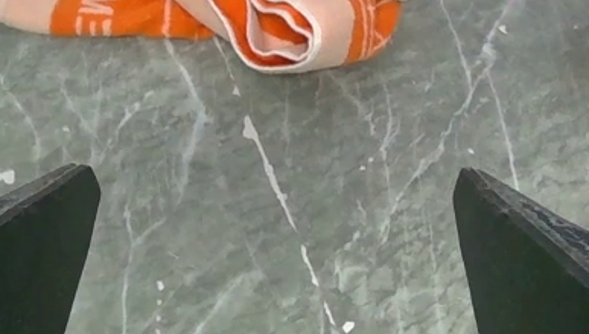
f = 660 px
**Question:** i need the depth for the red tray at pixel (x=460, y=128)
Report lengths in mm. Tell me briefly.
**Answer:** No red tray in view, so I can't say.

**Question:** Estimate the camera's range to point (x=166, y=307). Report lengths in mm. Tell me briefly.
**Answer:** The z-distance from the camera to point (x=166, y=307) is 442 mm.

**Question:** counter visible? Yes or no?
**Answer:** yes

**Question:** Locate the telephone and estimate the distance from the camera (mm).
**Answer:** I don't see the telephone anywhere in the frame.

